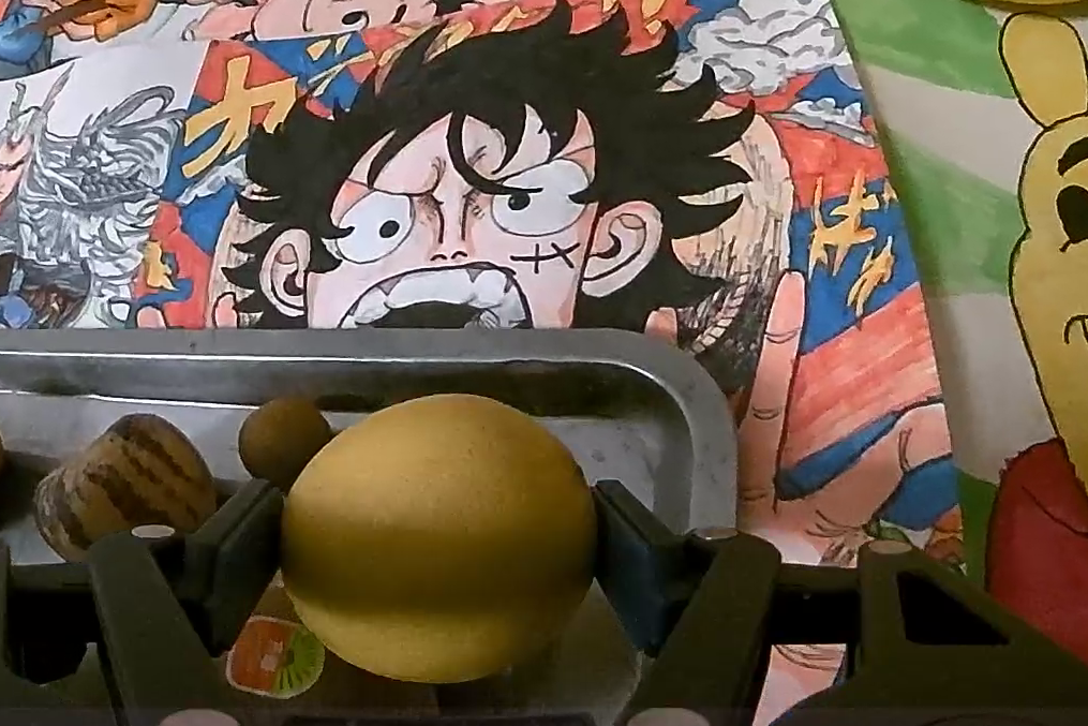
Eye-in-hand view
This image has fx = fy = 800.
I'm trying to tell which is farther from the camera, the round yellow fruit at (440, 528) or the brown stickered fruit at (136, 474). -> The brown stickered fruit
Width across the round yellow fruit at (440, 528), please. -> 5.0 cm
